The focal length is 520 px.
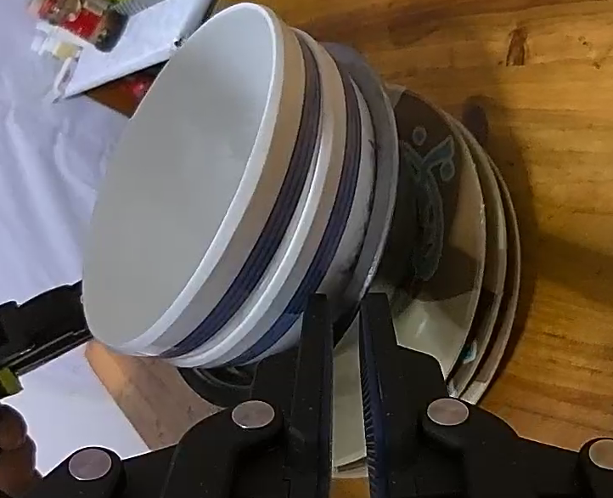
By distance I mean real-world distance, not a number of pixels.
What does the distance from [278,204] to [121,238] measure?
91 millimetres

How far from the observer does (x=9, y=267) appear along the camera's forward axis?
1.064 m

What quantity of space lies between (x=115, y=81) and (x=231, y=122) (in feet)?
3.376

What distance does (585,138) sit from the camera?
0.515 ft

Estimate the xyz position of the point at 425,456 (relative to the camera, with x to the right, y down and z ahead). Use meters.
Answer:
(0.018, 0.032, 0.074)

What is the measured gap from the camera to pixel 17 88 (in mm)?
999

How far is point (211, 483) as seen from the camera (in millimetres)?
67

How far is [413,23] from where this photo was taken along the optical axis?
0.784 ft

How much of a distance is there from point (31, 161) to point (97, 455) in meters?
1.170

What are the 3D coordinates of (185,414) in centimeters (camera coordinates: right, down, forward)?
(-7.0, 9.7, 28.7)

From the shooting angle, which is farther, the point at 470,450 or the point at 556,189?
the point at 556,189

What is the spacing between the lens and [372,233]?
131 millimetres

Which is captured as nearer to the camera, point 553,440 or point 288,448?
point 288,448

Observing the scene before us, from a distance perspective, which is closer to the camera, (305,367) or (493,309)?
(305,367)

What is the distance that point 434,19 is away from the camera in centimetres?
22.8

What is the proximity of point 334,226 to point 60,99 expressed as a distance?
1.104m

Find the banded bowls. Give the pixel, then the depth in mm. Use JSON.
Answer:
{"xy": [209, 183], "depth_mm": 188}

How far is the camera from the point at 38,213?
1.091 m
